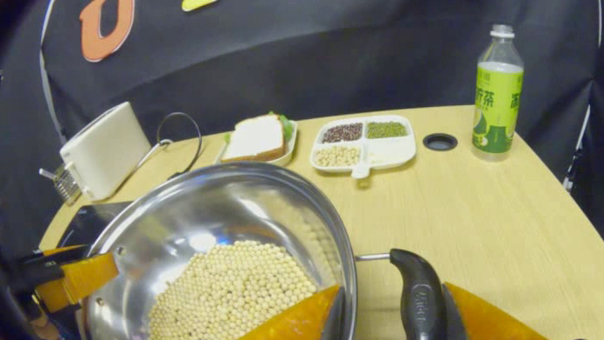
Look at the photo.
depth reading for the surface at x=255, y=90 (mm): 706
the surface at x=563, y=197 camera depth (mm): 217
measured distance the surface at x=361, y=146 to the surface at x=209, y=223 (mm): 256
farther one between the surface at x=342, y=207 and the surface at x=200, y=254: surface at x=342, y=207
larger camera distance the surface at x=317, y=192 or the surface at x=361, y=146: surface at x=361, y=146
